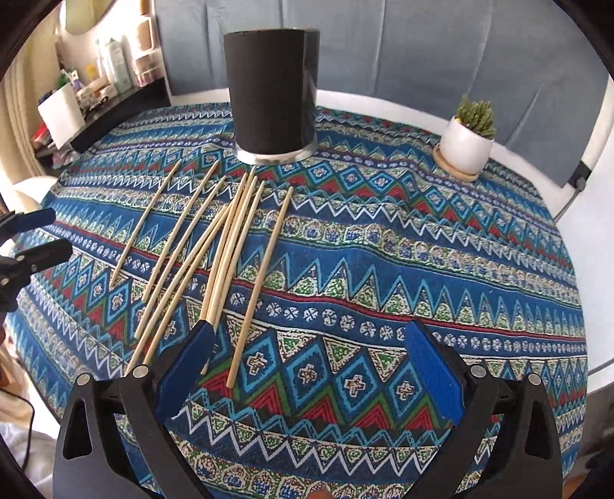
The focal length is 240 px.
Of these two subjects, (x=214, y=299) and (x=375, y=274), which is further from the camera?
(x=375, y=274)

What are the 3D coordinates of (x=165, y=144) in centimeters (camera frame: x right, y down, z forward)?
(-24.1, -19.0, 31.9)

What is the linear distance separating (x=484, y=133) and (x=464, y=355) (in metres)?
0.290

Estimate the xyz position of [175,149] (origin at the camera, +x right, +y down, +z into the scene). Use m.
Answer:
(-0.205, -0.166, 0.304)

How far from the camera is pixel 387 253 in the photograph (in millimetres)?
200

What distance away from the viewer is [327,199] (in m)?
0.239

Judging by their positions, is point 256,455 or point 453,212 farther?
point 453,212

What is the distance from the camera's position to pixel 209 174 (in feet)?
0.837

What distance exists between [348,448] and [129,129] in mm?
684

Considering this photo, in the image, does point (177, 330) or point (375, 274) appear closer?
point (177, 330)

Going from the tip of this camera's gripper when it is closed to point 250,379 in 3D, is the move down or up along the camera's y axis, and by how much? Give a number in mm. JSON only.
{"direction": "down", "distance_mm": 47}

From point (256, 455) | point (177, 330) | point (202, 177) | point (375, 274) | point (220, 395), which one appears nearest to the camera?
point (256, 455)

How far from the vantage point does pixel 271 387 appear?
0.456ft

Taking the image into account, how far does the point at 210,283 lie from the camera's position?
0.177 metres

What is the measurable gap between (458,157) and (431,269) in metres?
0.196

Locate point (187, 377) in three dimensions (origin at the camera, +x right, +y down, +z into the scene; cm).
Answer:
(-4.6, 4.7, 7.5)

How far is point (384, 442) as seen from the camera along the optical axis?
4.60 inches

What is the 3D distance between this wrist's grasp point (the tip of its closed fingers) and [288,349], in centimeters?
4.0

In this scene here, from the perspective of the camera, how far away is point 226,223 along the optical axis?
0.211 m

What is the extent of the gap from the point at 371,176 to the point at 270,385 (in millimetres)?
244

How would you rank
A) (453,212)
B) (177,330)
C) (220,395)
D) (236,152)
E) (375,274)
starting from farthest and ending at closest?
(236,152) > (453,212) > (375,274) > (177,330) > (220,395)

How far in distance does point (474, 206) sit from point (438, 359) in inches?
10.54

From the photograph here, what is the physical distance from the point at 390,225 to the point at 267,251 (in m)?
0.116

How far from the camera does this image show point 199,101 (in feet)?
1.717

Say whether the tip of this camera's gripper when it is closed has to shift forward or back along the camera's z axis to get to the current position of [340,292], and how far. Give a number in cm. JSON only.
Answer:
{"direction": "forward", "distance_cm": 4.3}

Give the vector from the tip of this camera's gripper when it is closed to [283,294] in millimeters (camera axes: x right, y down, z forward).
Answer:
(-18, -6, 51)

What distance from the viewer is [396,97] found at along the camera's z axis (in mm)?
399
